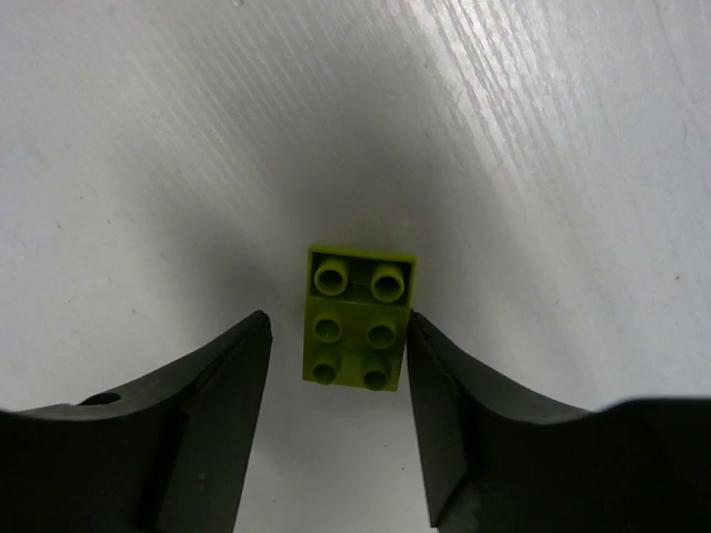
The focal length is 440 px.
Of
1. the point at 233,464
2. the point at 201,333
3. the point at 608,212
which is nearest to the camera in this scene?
the point at 233,464

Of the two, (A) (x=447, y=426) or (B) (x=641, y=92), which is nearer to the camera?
(A) (x=447, y=426)

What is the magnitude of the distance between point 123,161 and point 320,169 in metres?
0.06

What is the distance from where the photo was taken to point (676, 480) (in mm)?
32

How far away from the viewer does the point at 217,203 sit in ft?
0.46

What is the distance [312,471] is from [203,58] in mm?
162

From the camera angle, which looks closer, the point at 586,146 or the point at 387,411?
the point at 586,146

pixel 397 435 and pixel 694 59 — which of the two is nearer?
pixel 694 59

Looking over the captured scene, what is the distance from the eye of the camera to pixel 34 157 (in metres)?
0.14

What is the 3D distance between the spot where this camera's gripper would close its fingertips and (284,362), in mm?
30

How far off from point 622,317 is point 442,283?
0.203ft

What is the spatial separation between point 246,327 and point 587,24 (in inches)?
4.86

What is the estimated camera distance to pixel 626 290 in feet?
0.46

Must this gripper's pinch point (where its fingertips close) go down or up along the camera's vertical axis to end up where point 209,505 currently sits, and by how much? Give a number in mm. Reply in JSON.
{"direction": "down", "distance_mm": 33}

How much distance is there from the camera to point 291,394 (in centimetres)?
17.0

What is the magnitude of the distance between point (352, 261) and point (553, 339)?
0.08 meters

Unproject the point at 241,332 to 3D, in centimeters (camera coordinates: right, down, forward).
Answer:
(-3.2, 1.7, 12.2)

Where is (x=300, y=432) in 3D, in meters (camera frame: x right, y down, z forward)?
(-0.023, 0.065, 0.178)

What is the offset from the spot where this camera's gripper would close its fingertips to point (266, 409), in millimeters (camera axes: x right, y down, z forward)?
(-30, 38, 25)

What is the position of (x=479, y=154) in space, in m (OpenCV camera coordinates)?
(0.036, -0.035, 0.128)

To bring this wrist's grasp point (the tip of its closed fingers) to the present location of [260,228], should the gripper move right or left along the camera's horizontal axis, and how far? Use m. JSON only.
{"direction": "left", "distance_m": 0.025}

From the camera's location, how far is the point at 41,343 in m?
0.17

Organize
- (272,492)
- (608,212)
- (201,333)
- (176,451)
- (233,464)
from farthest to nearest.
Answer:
(272,492) > (201,333) > (608,212) > (233,464) > (176,451)

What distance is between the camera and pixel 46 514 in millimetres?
49

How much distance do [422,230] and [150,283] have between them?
9.8 cm

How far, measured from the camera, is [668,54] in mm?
114

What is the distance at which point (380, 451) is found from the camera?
7.03 inches
